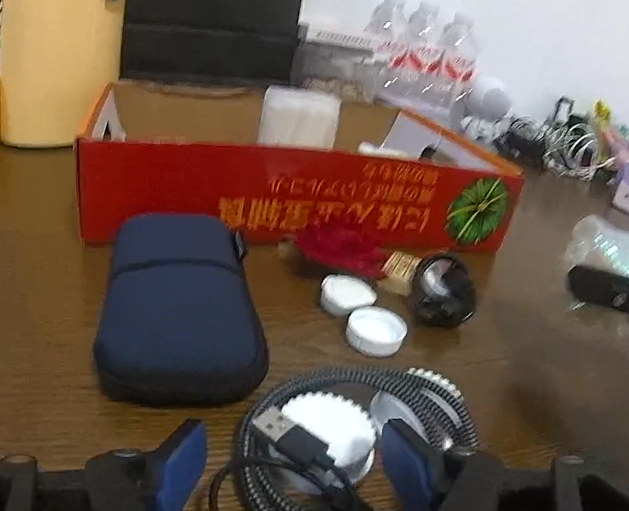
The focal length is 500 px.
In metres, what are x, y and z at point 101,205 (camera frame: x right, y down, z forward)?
(-0.128, -0.032, 0.279)

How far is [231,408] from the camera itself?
194 mm

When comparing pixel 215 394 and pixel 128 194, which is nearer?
pixel 215 394

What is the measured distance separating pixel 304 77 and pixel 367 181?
0.375 meters

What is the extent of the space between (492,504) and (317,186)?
259mm

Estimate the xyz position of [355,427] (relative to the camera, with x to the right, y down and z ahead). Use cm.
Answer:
(1.5, 6.2, 17.3)

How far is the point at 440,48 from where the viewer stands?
738 mm

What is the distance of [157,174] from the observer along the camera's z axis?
281 millimetres

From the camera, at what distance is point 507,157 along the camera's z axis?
0.807 metres

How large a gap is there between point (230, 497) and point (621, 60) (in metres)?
1.104

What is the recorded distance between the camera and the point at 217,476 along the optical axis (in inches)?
6.26

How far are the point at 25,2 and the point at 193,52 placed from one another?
0.791ft

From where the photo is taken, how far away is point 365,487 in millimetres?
167

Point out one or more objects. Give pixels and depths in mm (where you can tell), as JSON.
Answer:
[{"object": "coiled braided cable", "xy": [261, 502]}, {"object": "shimmering plastic wad", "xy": [622, 251], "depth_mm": 219}, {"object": "red cardboard box", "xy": [297, 196], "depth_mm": 317}, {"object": "navy zip case", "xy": [181, 309], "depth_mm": 206}]

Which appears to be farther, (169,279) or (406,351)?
(406,351)

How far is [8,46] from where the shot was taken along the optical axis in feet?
1.336

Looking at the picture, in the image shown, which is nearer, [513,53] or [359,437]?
[359,437]

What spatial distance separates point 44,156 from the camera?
43.4 centimetres
